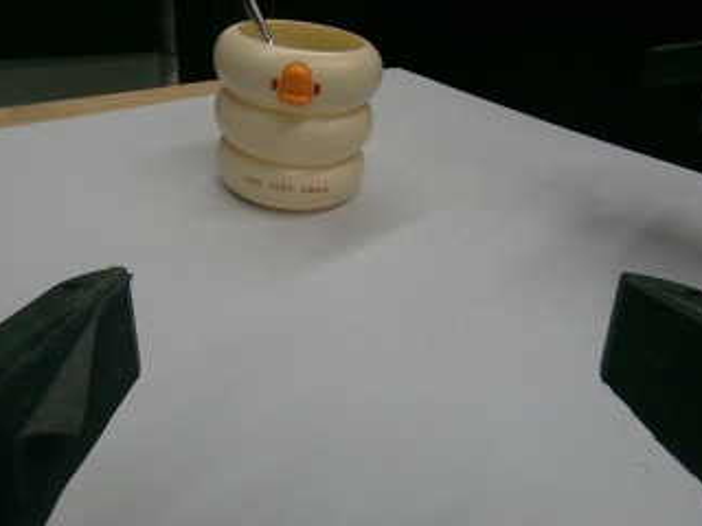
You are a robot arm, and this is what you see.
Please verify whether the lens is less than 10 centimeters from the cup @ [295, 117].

No.

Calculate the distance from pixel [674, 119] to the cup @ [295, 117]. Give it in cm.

Roughly 50.1 centimeters.

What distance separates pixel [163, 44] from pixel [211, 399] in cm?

Roughly 179.6 centimeters.

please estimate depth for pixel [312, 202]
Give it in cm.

Roughly 30.3 centimeters.

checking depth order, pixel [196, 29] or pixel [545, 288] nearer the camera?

Pixel [545, 288].

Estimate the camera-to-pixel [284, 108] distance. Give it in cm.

Roughly 26.4 centimeters.

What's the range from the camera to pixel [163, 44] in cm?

Roughly 165.4 centimeters.

